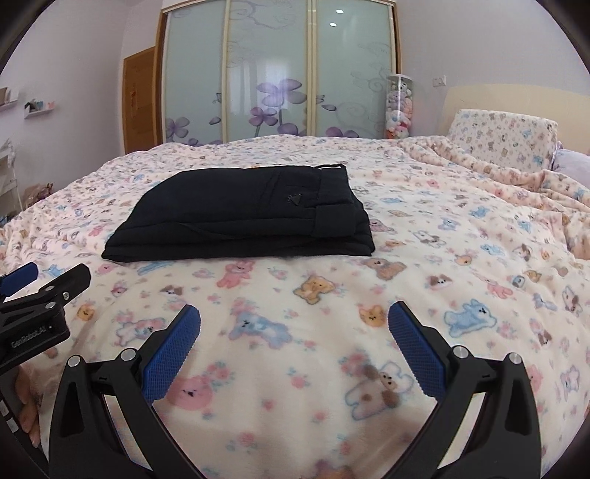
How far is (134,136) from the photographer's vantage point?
2375 millimetres

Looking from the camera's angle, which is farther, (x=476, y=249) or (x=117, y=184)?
(x=117, y=184)

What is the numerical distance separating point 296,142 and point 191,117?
1.553m

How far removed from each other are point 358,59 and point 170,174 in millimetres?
2175

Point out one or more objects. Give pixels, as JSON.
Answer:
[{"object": "pillow", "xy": [505, 136]}]

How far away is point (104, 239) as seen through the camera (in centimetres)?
25.1

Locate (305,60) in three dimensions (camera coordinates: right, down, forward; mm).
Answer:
(103, -1724, 1676)

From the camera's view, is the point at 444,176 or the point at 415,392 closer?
the point at 415,392

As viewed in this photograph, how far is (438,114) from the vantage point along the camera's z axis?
127.6 centimetres

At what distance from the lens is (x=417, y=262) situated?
0.203 metres

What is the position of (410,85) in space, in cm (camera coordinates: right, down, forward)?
(106.5, -142.2, 153.2)

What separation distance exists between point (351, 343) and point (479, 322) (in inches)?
4.16

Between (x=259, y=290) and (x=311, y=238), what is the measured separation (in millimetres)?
78

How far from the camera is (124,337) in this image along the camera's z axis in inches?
4.68

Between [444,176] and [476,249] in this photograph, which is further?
[444,176]

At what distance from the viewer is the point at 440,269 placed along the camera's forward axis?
187 mm

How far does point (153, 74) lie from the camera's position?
1568 millimetres

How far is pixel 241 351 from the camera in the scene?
0.410 feet
